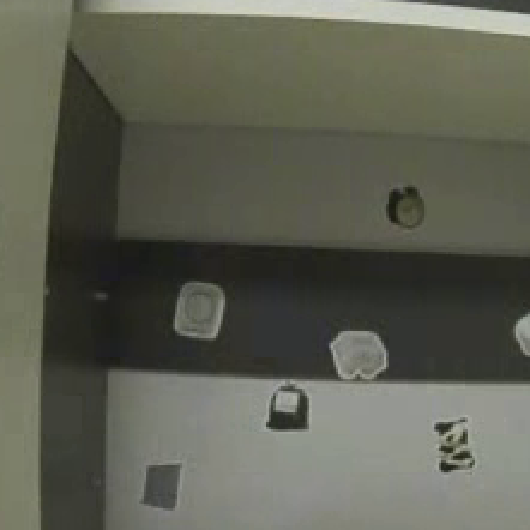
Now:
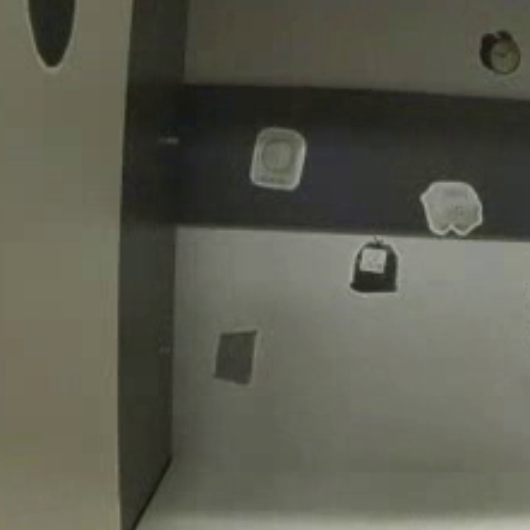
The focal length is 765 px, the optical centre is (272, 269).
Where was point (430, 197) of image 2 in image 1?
[338, 345]
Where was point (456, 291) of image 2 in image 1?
[364, 428]
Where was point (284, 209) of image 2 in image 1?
[204, 356]
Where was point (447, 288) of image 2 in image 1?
[355, 426]
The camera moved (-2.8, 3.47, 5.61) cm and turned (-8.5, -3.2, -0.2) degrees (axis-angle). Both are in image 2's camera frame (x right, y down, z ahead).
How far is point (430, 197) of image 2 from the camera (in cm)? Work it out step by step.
Match in image 1: (338, 345)
Lens distortion: too large to triangulate
Depth ~ 52.9 cm
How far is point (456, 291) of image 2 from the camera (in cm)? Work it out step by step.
Match in image 1: (364, 428)
Lens distortion: too large to triangulate
Depth ~ 53.6 cm
